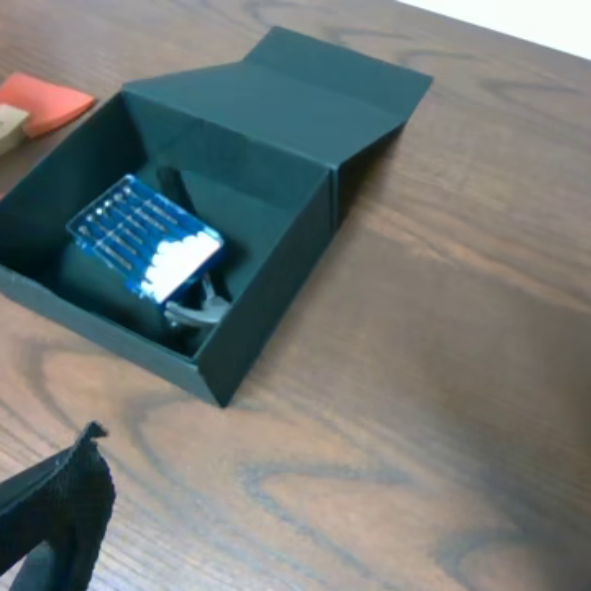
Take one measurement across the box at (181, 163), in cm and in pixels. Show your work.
Real span: about 21.5 cm
Edge pixels: (97, 110), (320, 252)
Apparent span = sqrt((320 - 97)^2 + (252 - 110)^2) = 264 px
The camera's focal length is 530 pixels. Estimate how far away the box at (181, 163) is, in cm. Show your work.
Depth = focal length * real span / apparent span = 530 * 21.5 / 264 = 43.2 cm
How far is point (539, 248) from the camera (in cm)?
47.0
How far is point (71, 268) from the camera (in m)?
0.435
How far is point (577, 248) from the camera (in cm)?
47.2
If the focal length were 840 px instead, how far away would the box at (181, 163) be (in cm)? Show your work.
Depth = focal length * real span / apparent span = 840 * 21.5 / 264 = 68.4 cm
